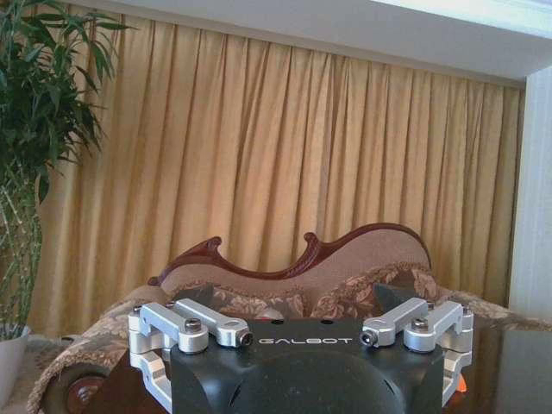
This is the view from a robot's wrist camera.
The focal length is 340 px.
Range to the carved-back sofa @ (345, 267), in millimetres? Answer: 2019 millimetres.
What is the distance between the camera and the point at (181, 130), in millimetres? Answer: 2457 millimetres.
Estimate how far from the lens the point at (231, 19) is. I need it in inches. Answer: 86.9 inches.
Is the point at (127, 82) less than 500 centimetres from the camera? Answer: Yes.
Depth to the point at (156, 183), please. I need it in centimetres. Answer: 242.7 centimetres.
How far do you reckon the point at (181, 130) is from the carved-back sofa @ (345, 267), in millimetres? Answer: 1496 millimetres.
